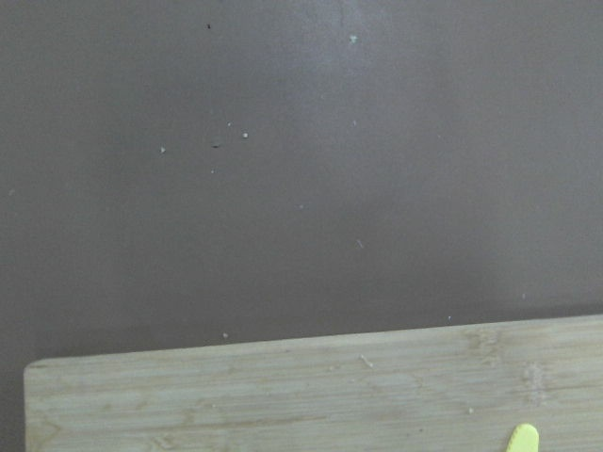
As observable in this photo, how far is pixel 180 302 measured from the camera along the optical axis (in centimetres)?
25.5

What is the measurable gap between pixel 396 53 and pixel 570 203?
5.39 inches

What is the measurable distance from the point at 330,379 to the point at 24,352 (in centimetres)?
17.8

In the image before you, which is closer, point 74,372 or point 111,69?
point 74,372

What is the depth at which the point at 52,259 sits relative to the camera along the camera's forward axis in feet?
0.852

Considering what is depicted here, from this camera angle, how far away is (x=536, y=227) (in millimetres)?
254

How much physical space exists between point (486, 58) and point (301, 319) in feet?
0.635

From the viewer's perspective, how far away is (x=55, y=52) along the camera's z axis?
274 mm

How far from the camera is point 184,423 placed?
0.233 metres

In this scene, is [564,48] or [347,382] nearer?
[347,382]

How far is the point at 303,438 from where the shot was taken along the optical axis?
229mm

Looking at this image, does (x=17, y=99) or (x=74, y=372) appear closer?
(x=74, y=372)

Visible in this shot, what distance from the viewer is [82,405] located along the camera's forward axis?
0.235 metres

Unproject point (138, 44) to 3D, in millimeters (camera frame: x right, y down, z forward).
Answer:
(-103, -113, 273)

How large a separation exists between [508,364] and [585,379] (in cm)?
4.0

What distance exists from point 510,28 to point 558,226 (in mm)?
124

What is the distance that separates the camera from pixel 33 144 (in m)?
0.268

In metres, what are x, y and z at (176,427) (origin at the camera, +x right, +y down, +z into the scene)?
(-0.067, 0.108, 0.232)

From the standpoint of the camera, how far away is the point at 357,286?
9.95 inches

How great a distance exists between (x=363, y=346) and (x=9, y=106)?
25.9 cm

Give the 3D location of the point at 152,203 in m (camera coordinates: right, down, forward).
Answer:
(-0.090, -0.012, 0.262)
